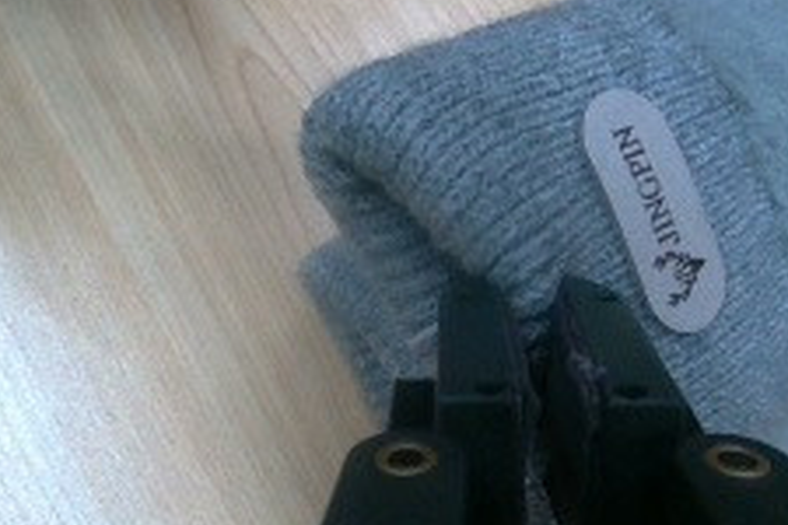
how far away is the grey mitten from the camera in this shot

It's 11.9 centimeters away.

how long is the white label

I make the white label about 3.7 centimeters.

